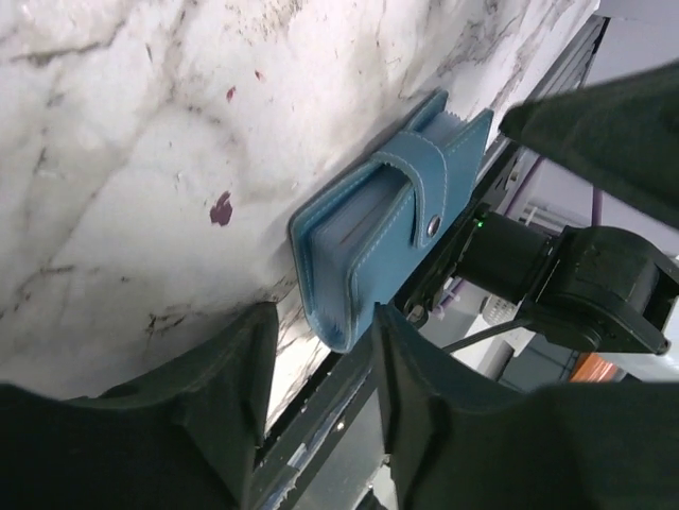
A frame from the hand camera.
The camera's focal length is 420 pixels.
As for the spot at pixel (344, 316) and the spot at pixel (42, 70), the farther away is the spot at pixel (344, 316).
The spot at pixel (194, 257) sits 11.0 cm from the camera.
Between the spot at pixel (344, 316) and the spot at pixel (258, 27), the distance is 9.7 cm.
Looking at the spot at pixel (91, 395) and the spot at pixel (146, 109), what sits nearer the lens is the spot at pixel (146, 109).
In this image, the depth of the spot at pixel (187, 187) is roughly 9.7 cm.
